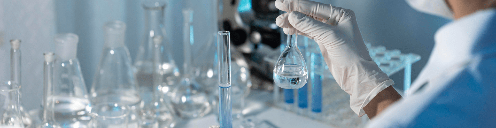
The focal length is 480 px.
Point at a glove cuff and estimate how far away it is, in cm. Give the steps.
Pixel: (370, 97)
Opposite edges: (353, 111), (391, 79)
Size in the image = √((391 - 353)² + (111 - 79)²) = 50 px
Real size ≈ 7.7 cm
Distance = focal length · real size / size in the image = 480 · 7.7 / 50 = 73.9 cm
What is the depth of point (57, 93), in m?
0.866
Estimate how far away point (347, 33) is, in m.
0.750
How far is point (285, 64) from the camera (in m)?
0.711
